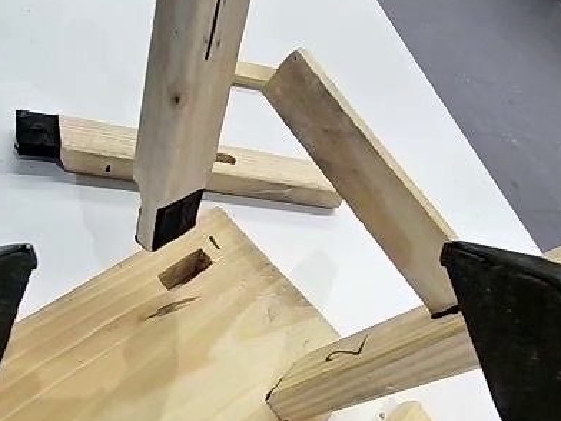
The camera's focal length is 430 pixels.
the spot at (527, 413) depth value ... 7.5 cm
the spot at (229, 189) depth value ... 31.7 cm
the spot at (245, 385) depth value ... 21.7 cm
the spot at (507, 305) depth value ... 8.1 cm
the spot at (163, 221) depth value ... 17.9 cm
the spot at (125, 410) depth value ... 18.5 cm
